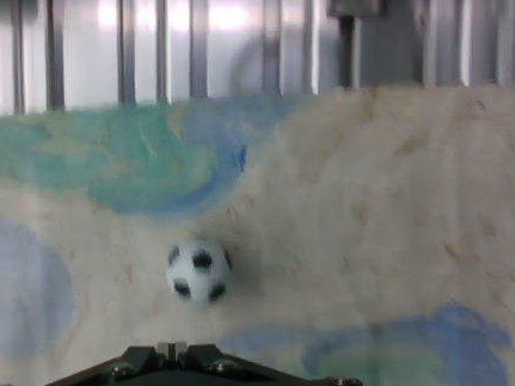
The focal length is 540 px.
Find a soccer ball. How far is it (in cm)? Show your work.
Location: (197, 273)
Edges: (166, 273), (231, 273)
Span in pixels = 231 − 166 = 65 px
Physical span ≈ 3.2 cm
Depth = focal length × physical span / span in pixels = 540 × 3.2 / 65 = 26.6 cm
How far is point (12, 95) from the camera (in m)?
0.286
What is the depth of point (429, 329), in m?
0.274
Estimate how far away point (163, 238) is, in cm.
28.1
